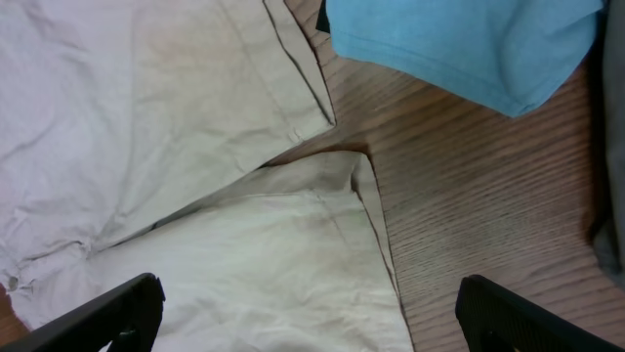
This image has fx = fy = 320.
Exercise: find the lateral displacement from the fingertips to the cloth at pixel (498, 50). (in centimetres)
Answer:
right: 10.9 centimetres
As seen by the hand camera, should the hand move up or down to line up on the cloth at pixel (498, 50)?
Answer:
up
please estimate depth for the cloth at pixel (498, 50)
(in centimetres)
Answer:
~18.3 centimetres
